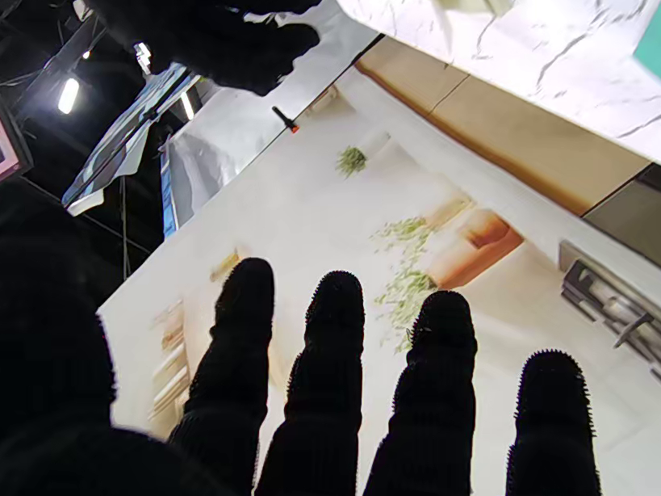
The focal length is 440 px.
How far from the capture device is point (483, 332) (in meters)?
0.572

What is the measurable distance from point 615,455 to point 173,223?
220.6 cm

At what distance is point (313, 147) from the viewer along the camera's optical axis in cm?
105.9

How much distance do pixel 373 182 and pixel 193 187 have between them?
188.1cm

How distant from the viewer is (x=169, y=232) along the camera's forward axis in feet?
7.480

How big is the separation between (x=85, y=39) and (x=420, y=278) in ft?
2.854

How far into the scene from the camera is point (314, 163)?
1018 millimetres

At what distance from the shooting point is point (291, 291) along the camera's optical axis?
84.2 centimetres

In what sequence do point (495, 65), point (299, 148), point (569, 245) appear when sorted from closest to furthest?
point (495, 65), point (569, 245), point (299, 148)

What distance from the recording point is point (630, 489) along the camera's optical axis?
40.5 cm

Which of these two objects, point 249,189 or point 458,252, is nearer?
point 458,252

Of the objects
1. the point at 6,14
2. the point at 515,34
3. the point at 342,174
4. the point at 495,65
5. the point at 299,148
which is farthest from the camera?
the point at 6,14

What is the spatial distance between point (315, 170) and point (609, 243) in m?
0.620

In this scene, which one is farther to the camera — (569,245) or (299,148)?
(299,148)

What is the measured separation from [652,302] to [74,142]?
5.067 metres

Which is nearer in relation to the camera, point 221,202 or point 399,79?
point 399,79

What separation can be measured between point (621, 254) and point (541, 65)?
0.251 m

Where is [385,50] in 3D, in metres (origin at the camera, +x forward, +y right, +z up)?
(1.022, 0.125, 0.454)

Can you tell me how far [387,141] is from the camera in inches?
35.52

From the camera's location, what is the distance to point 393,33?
0.693 meters

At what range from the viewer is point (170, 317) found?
105.3 centimetres

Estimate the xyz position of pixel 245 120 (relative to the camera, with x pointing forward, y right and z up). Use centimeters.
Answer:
(242.5, -47.1, 70.0)

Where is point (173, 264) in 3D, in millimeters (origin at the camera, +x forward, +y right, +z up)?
(1162, -420, -44)
